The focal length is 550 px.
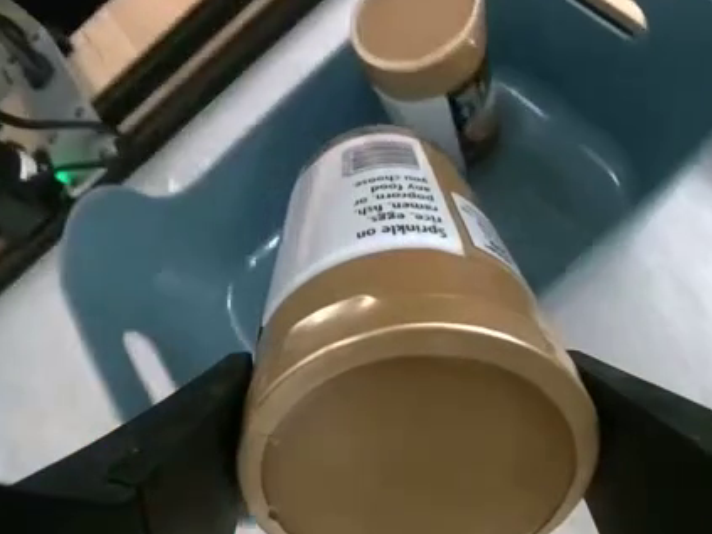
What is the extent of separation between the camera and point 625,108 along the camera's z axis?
0.263 metres

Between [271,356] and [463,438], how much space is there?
0.033 m

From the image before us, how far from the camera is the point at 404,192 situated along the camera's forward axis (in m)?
0.116

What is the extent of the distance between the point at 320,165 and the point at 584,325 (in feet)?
0.669

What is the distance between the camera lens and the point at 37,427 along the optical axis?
0.398 meters

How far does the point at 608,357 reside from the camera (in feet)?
0.918

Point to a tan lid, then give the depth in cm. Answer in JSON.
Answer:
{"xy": [418, 432], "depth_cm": 8.5}

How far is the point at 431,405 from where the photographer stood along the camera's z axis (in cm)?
8.3

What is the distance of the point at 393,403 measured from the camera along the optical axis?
0.083 m

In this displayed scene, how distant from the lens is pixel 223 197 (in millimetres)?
323

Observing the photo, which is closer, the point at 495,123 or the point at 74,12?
the point at 495,123

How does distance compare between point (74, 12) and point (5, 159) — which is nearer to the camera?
point (5, 159)

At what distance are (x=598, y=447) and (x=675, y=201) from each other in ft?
0.839

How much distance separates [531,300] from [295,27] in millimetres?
395

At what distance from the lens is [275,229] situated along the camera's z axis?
1.196ft

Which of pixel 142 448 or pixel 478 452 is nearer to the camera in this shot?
pixel 142 448

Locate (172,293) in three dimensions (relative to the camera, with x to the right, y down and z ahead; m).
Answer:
(-0.105, 0.016, 0.312)

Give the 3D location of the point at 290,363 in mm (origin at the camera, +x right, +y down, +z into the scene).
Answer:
(-10, 14, 80)
